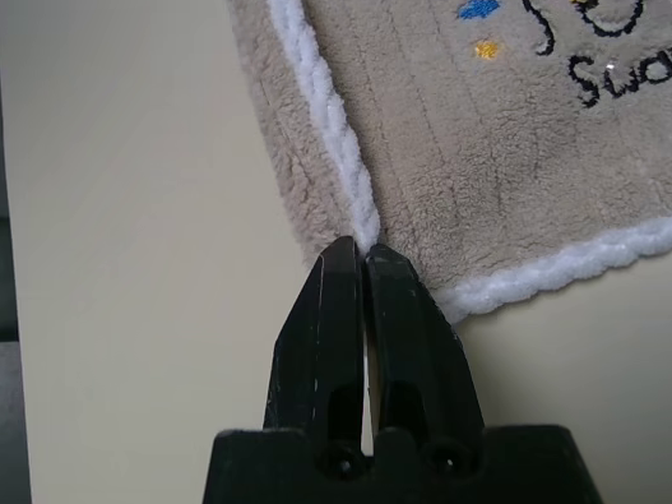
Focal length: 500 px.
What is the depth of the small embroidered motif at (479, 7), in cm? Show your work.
Real span ≈ 1.1 cm
Endpoints: (462, 7), (499, 7)
Apparent span = 499 - 462 = 37 px
Distance = focal length * real span / apparent span = 500 * 1.1 / 37 = 14.9 cm
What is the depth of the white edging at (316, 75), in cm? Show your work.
Real span ≈ 1.0 cm
Endpoints: (298, 82), (329, 71)
Apparent span = sqrt((329 - 298)^2 + (82 - 71)^2) = 33 px
Distance = focal length * real span / apparent span = 500 * 1.0 / 33 = 15.2 cm
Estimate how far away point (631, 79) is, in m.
0.138
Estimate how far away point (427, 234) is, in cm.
13.9
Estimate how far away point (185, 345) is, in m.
0.159
